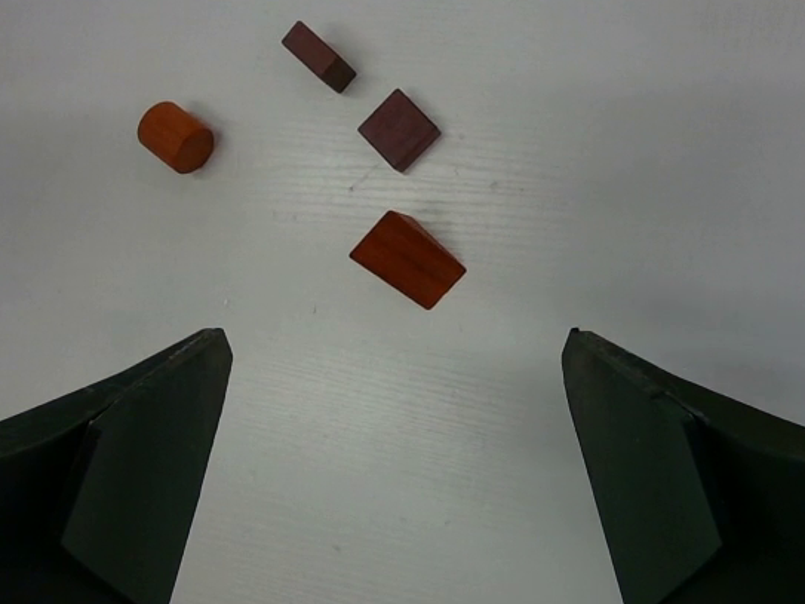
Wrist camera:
[request] If a detector's box for the reddish wedge landed squarely on the orange cylinder near column 175, row 137, is the box displaced to the left or right of where it belongs?
[reply] left
[request] Which side of the reddish wedge, left or right in the camera view, faces away from the orange cylinder near column 175, row 137?
[reply] right
[request] Cropping slivers off the image's lower edge, which object is lost sooner, the orange cylinder near column 175, row 137 or the reddish wedge?
[reply] the reddish wedge
